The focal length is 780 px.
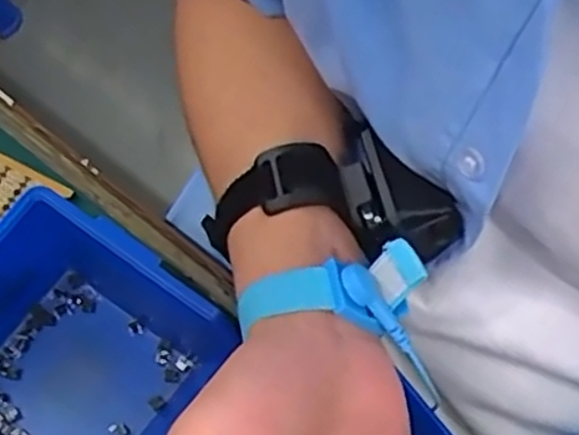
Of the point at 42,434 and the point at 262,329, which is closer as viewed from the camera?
the point at 262,329

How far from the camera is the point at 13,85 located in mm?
1309

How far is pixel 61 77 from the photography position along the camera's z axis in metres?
1.414

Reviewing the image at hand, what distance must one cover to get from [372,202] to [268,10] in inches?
4.44

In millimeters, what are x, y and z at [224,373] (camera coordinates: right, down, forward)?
(-23, 56, 277)

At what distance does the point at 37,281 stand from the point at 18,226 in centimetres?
4.2

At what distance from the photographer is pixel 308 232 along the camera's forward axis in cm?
32.9

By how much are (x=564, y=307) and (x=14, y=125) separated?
0.314m

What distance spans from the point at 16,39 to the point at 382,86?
119.4 centimetres

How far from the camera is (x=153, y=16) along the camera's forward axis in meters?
1.592

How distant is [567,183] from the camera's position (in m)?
0.276

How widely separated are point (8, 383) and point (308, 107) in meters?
0.206

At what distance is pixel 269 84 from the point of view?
386 millimetres

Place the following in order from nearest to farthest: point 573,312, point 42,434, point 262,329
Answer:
point 262,329 → point 573,312 → point 42,434

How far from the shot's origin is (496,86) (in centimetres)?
26.3

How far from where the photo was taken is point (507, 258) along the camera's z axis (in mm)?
351

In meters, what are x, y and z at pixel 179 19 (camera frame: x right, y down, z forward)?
(-0.057, -0.101, 0.417)

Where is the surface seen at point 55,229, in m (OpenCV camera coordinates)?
(-0.120, 0.007, 0.396)

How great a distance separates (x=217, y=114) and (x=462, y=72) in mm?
147

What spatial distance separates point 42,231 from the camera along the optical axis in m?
0.389

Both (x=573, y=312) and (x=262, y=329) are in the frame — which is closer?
(x=262, y=329)

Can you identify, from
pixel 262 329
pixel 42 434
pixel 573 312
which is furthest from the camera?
pixel 42 434
